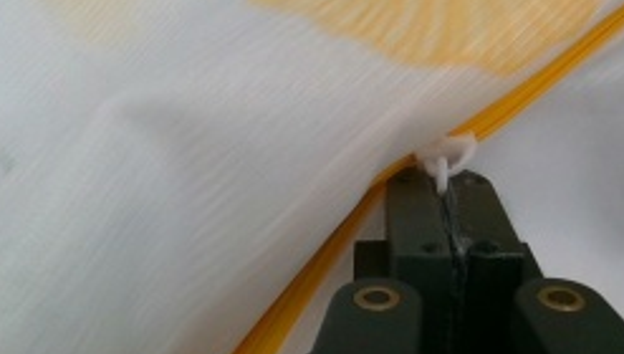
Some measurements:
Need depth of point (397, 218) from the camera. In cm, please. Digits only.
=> 9.0
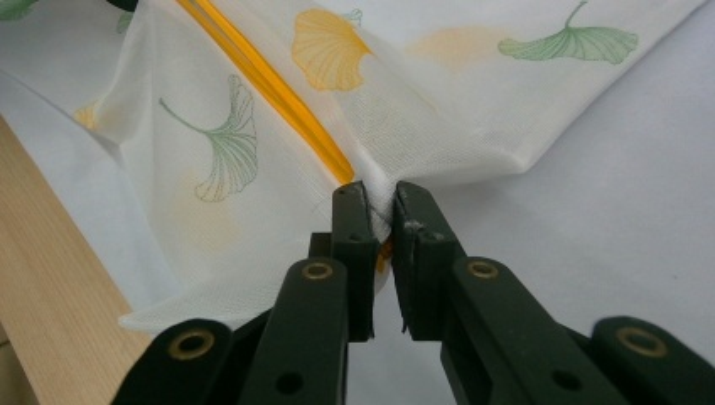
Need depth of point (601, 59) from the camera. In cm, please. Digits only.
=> 17.1
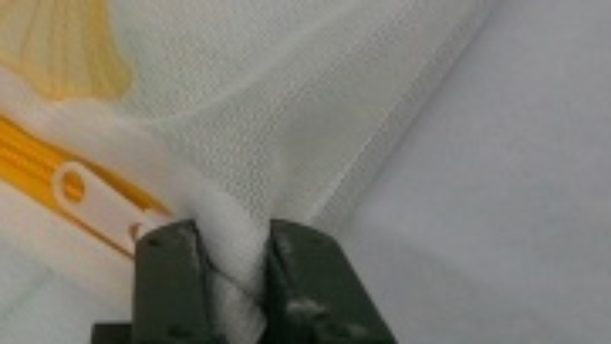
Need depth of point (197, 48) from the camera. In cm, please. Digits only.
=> 11.8
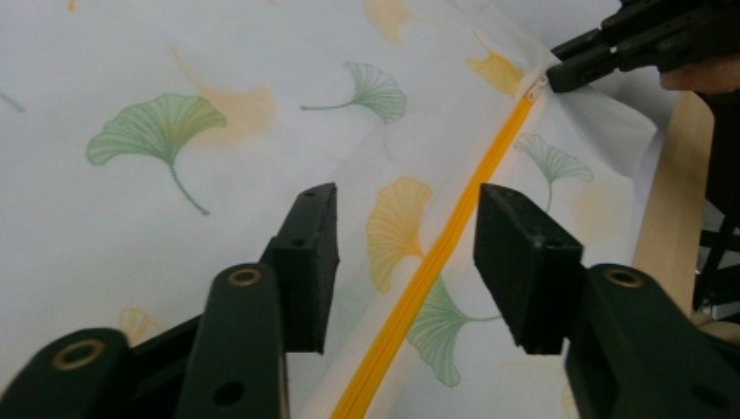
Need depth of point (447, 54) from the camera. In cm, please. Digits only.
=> 24.8
